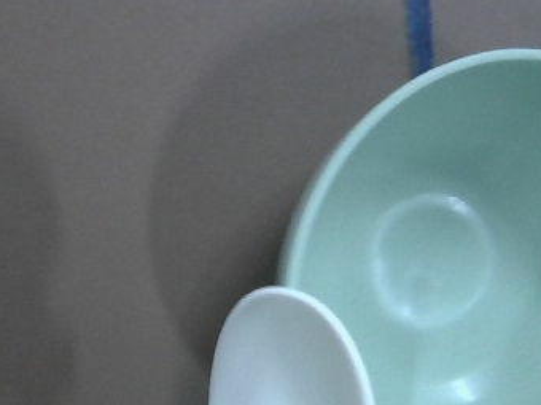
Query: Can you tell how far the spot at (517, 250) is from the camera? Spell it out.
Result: twenty-seven centimetres
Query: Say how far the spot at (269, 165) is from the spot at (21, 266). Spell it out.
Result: nine centimetres
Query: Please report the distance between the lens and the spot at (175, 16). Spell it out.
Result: twenty-four centimetres
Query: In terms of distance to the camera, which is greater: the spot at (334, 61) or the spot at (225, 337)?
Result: the spot at (334, 61)
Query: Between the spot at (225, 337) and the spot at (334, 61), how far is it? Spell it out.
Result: thirteen centimetres
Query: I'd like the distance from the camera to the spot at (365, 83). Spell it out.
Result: twenty-five centimetres
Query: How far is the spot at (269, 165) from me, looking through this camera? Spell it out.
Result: twenty-five centimetres
